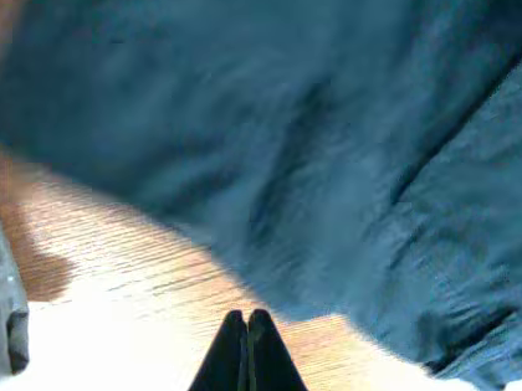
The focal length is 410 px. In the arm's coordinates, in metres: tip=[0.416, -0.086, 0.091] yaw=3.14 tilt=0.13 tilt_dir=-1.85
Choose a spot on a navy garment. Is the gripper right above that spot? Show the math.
Navy garment: at (370, 119)
Where the gripper would land: (244, 190)
Gap right in the picture ≈ 0.057 m
Gap up in the picture ≈ 0.033 m
Picture right, in the arm's axes = (cos(yaw), sin(yaw)) = (cos(3.14), sin(3.14)) = (-1.000, 0.002)
Picture up, in the arm's axes = (-sin(yaw), cos(yaw)) = (-0.002, -1.000)
Move = gap right × picture right + gap up × picture up = 0.057 × (-1.000, 0.002) + 0.033 × (-0.002, -1.000) = (-0.057, -0.033) m
New position = tip + move = (0.416, -0.086) + (-0.057, -0.033) = (0.359, -0.119) m
Length of the move = √((-0.057)² + (-0.033)²) = 0.066 m
Lined up (within 0.02 m)? 0.066 ≥ 0.02, so no
